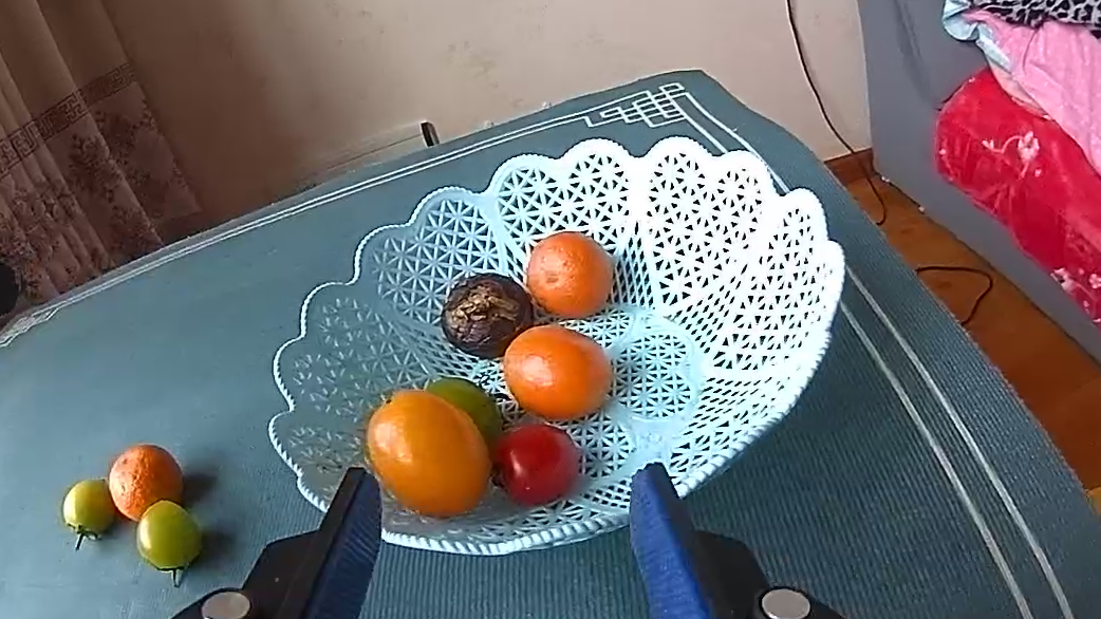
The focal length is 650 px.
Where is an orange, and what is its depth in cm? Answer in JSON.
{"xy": [555, 369], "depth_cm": 23.5}
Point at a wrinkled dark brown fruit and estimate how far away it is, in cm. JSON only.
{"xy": [485, 312], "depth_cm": 28.5}
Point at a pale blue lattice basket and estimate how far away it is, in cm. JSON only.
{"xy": [725, 293], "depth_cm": 26.2}
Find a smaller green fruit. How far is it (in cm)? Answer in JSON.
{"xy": [86, 507], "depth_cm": 27.3}
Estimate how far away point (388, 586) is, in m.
0.221
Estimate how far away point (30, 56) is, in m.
0.857
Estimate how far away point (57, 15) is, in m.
1.044
